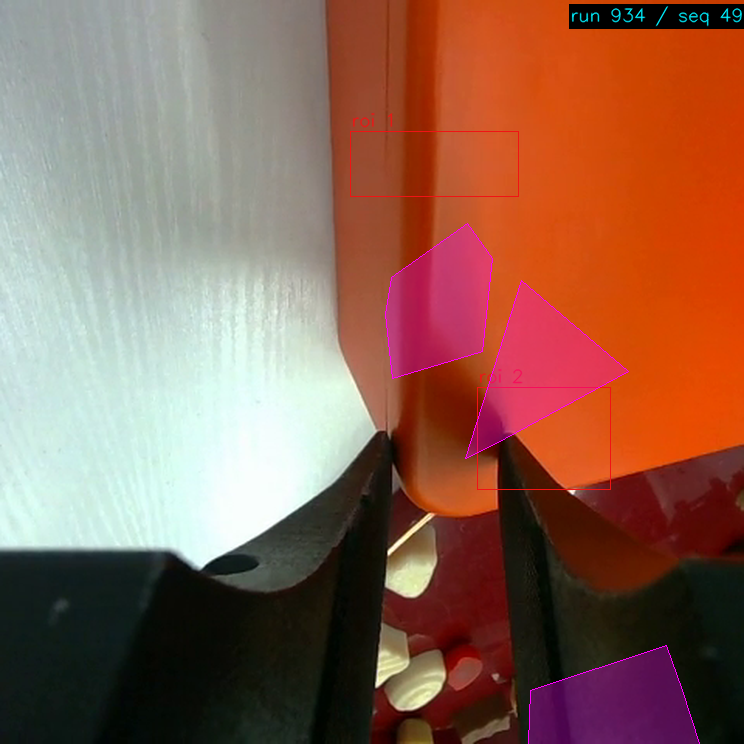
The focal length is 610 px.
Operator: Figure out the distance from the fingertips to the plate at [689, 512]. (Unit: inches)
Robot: 9.3
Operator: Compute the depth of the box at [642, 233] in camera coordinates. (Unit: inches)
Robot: 4.9
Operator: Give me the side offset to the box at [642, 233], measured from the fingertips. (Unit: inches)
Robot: 1.6 to the right
